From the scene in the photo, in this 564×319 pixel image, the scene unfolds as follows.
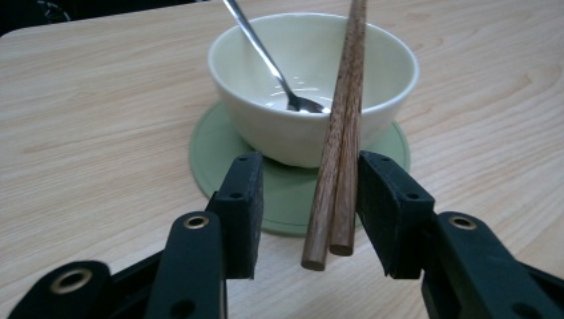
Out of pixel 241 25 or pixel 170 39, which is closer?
pixel 241 25

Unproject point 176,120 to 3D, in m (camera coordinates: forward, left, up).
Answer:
(0.234, 0.086, 0.032)

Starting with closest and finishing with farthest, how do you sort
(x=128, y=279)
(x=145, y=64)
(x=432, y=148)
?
1. (x=128, y=279)
2. (x=432, y=148)
3. (x=145, y=64)

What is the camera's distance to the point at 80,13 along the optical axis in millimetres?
1317

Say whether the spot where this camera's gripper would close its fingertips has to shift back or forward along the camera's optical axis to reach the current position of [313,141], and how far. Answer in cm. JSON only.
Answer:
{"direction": "forward", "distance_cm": 3.1}

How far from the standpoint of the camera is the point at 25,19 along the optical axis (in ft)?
3.138

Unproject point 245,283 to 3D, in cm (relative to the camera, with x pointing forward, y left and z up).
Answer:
(14.8, 1.9, -6.4)

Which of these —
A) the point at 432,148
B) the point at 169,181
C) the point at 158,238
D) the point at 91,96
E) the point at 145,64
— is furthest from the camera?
the point at 145,64

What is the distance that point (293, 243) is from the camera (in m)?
0.163

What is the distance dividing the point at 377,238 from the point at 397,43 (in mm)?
144

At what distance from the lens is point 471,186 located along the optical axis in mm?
193

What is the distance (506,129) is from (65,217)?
0.324 meters

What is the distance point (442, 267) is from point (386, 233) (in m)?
0.016

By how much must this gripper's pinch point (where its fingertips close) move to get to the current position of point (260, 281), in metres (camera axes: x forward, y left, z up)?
(0.035, 0.021, -0.055)

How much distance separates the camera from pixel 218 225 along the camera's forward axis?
0.069 meters

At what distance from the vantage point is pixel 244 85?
0.683 feet

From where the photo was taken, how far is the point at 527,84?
0.920 ft

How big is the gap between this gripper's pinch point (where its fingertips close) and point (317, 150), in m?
0.043

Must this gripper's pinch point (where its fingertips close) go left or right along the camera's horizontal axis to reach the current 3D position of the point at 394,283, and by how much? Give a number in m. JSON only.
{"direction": "right", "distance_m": 0.049}

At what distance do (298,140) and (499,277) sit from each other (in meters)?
0.103

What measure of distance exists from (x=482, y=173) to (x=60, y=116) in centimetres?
32.7

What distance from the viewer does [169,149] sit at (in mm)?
211

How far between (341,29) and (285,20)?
4.1 centimetres

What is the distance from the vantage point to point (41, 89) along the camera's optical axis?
0.258 meters

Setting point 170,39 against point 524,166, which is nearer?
point 524,166

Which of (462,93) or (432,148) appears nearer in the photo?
(432,148)

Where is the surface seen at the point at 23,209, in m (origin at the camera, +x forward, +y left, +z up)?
(0.174, 0.158, -0.030)
